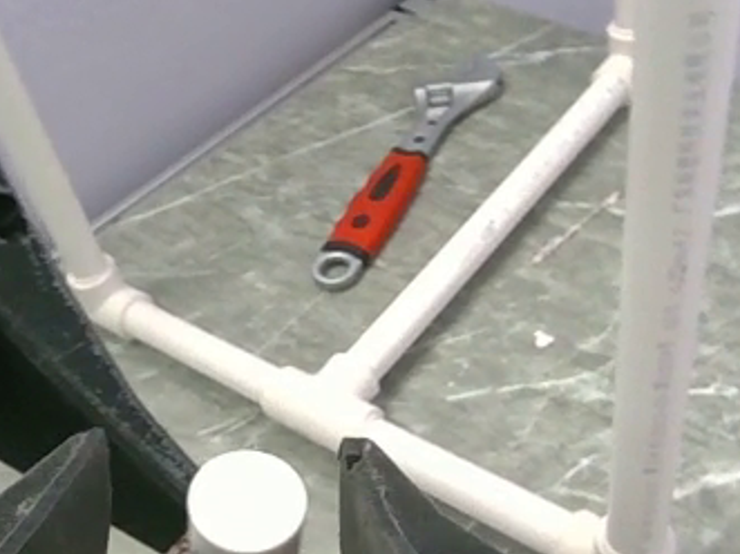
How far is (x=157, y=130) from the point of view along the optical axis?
0.805 m

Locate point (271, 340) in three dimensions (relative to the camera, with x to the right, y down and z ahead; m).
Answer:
(-0.065, 0.042, 0.625)

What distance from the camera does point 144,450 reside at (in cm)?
15.8

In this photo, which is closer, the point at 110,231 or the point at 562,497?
the point at 562,497

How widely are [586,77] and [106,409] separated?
0.664 m

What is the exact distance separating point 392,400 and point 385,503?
1.532 feet

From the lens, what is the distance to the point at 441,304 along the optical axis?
59.9 cm

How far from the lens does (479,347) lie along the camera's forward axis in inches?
23.39

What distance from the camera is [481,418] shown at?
55.6 cm

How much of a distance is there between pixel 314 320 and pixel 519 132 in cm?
21.9

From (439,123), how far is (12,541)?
2.181 feet

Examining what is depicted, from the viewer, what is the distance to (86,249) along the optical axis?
0.610 metres

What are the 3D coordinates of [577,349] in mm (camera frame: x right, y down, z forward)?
(119, 43, 580)

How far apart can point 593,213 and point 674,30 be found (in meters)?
0.411

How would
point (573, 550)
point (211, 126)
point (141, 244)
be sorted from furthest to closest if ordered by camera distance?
point (211, 126) > point (141, 244) > point (573, 550)

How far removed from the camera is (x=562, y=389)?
0.563 m

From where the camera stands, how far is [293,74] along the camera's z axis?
2.929ft

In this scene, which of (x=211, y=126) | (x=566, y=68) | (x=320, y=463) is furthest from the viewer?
(x=211, y=126)

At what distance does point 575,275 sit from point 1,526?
0.549 metres

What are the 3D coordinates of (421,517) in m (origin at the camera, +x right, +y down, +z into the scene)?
(0.005, 0.026, 0.106)

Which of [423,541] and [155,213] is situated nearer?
[423,541]

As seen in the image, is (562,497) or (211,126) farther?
(211,126)

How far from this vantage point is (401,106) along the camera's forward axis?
778 mm
